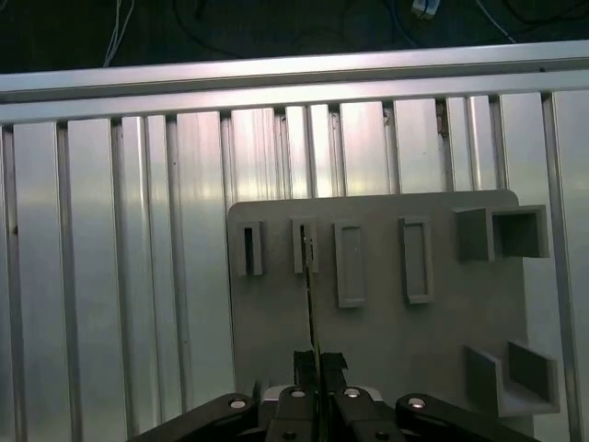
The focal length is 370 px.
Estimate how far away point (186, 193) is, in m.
0.264
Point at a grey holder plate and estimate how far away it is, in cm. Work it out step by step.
Position in the image: (420, 272)
Edge pixels: (232, 315), (524, 302)
Size in the image = sqrt((524 - 232)^2 + (315 - 302)^2) = 292 px
True size: about 20.5 cm
Distance = focal length * true size / size in the image = 370 * 20.5 / 292 = 26.0 cm
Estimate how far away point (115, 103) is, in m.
0.264
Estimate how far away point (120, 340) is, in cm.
25.8
